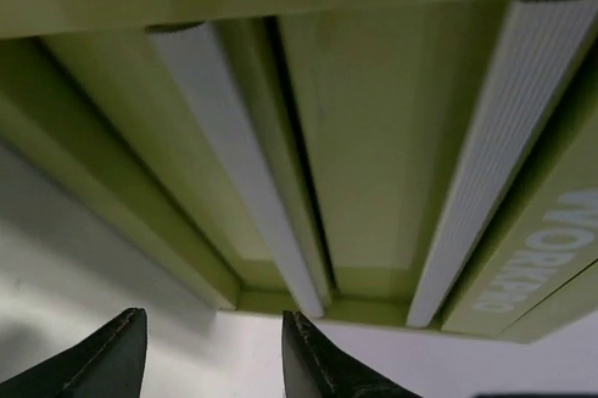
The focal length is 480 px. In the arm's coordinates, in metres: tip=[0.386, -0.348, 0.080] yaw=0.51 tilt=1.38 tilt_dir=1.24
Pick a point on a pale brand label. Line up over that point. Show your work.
Pale brand label: pixel (583, 213)
Spot straight below the gripper: (45, 307)
Gap right in the picture ≈ 0.010 m
Gap up in the picture ≈ 0.034 m
Picture right, in the arm's axes = (cos(yaw), sin(yaw)) = (cos(0.51), sin(0.51)) = (0.873, 0.488)
Picture up, in the arm's axes = (-sin(yaw), cos(yaw)) = (-0.488, 0.873)
Move = gap right × picture right + gap up × picture up = 0.010 × (0.873, 0.488) + 0.034 × (-0.488, 0.873) = (-0.008, 0.035) m
Target = tip + move = (0.386, -0.348) + (-0.008, 0.035) = (0.378, -0.313) m
Distance to move = √((-0.008)² + 0.035²) = 0.036 m
Lined up to begin with (within 0.02 m)? 0.036 ≥ 0.02, so no
